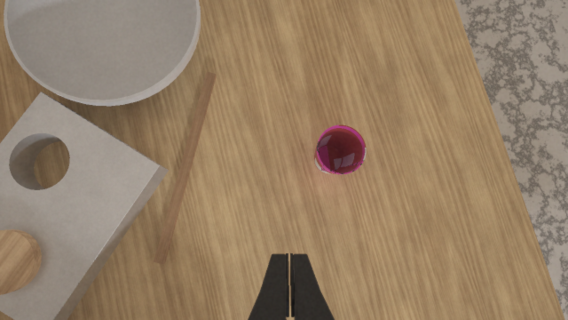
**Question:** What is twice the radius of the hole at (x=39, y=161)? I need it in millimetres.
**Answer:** 53

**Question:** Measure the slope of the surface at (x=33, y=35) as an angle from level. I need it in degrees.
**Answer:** 50

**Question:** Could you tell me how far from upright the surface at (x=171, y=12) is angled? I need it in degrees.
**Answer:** 63

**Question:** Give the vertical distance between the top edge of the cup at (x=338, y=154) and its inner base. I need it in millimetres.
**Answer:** 59

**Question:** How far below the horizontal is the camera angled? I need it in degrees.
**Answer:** 80

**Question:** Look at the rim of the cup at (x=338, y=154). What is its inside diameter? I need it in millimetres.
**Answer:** 44

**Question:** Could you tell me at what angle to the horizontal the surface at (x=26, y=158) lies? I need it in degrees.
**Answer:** 90

